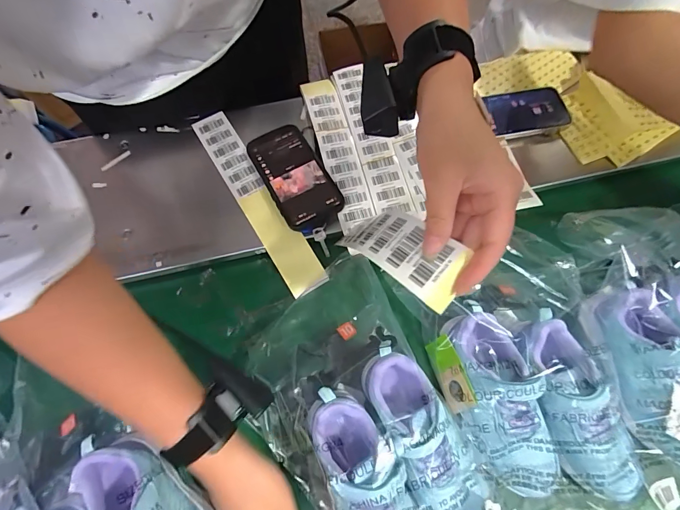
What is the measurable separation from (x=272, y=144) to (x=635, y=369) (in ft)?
1.690

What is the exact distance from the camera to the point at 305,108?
56.1cm

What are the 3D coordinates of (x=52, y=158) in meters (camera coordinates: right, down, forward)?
(-0.214, -0.072, 0.273)

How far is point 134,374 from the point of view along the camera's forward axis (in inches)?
11.79

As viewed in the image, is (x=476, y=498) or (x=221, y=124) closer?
(x=476, y=498)

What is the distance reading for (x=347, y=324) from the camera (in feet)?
1.434

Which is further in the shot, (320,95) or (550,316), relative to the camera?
(320,95)

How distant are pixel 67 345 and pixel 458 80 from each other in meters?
0.352

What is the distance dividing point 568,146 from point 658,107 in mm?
129

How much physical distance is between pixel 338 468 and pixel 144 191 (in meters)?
0.587

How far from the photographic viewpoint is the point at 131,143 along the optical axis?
54.7 centimetres

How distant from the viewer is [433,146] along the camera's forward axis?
259 mm

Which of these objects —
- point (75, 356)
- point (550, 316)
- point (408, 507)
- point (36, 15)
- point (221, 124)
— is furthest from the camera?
point (221, 124)

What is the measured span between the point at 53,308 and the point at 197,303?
19.8cm

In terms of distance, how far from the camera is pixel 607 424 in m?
0.372

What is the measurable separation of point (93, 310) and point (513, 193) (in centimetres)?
33.3

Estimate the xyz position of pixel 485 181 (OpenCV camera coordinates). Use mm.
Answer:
(98, -49, 249)

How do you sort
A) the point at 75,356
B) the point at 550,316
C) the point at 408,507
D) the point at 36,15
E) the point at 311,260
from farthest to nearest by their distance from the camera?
1. the point at 311,260
2. the point at 550,316
3. the point at 408,507
4. the point at 75,356
5. the point at 36,15

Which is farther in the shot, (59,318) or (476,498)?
(476,498)

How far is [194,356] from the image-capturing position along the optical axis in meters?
0.367

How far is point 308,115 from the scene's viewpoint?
55.7 centimetres

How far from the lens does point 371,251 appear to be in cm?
31.2

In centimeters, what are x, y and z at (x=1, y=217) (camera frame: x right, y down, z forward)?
(-20.3, -2.3, 22.1)
